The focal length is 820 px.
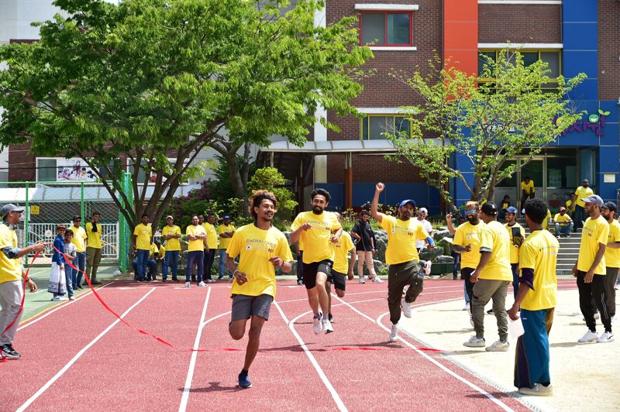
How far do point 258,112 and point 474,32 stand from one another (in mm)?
14926

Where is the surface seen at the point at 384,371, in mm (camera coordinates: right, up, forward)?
(850, -1900, 9367)

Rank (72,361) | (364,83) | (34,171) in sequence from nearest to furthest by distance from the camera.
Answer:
(72,361), (364,83), (34,171)

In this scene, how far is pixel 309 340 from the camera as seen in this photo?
1191 centimetres

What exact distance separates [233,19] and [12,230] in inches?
602

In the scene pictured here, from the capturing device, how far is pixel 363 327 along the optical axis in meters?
13.4

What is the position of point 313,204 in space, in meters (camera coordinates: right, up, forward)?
(0.05, 0.02, 11.52)

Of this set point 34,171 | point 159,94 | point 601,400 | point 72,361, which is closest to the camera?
point 601,400

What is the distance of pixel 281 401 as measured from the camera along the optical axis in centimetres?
777

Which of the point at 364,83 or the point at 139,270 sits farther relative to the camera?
the point at 364,83

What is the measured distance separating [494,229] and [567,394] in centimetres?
336

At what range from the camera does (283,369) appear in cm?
945

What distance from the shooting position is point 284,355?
10.5 metres

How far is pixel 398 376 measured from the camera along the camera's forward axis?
9.04 metres

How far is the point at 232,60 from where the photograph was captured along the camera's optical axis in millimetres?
24625

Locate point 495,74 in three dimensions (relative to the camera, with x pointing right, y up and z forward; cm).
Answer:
(724, 513, 3184)

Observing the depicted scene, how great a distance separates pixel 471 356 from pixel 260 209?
12.1 feet

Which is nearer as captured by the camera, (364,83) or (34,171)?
(364,83)

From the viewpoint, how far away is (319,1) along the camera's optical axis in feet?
90.8

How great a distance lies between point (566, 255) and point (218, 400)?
23.6 metres

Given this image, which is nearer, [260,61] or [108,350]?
[108,350]

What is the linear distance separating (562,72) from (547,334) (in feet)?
97.4

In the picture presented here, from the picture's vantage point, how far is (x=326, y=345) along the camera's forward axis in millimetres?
11344
